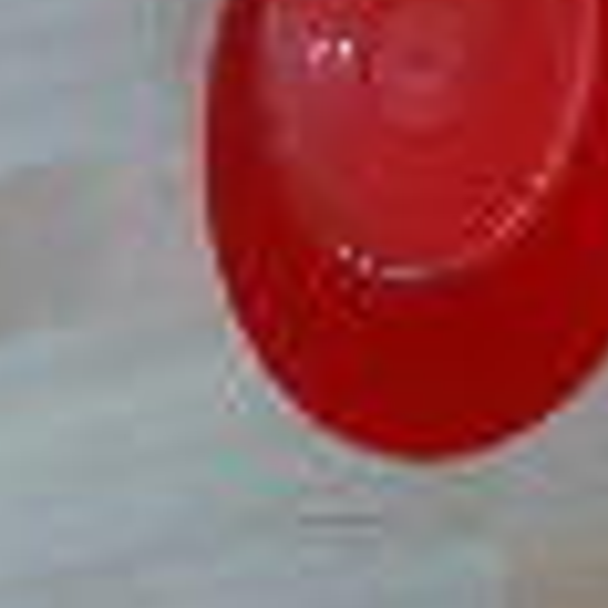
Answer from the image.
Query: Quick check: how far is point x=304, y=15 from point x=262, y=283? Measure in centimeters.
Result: 5.7 cm
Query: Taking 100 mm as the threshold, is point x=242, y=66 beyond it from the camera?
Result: yes
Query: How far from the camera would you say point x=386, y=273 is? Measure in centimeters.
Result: 37.4 cm
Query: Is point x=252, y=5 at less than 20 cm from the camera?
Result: no
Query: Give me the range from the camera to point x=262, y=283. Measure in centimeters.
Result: 34.5 cm
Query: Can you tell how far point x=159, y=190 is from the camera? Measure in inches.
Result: 14.3 in
